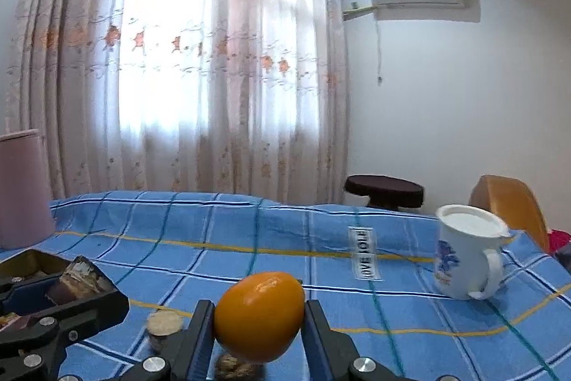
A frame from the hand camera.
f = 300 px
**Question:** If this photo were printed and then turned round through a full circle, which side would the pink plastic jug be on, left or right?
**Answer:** left

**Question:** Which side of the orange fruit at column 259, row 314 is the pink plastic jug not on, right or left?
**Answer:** right

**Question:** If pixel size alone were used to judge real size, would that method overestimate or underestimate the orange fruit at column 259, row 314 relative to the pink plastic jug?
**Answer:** overestimate

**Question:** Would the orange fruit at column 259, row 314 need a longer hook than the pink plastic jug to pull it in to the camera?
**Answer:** no

